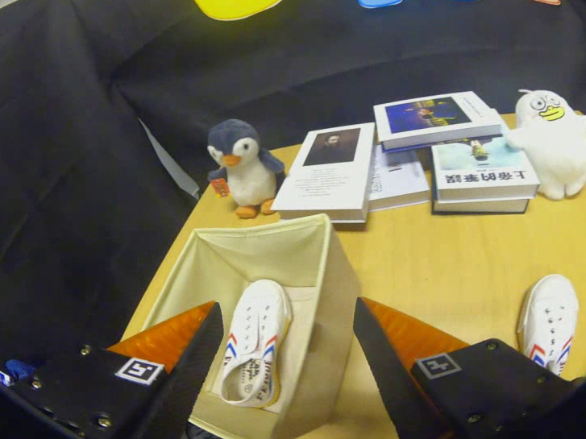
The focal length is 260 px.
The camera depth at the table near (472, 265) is 0.314 metres.
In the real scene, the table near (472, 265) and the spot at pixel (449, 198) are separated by 0.124 metres, point to point.
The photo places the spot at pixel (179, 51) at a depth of 0.622 metres.
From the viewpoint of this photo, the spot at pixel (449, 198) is 0.359 metres away.
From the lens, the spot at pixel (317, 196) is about 0.451 metres away.
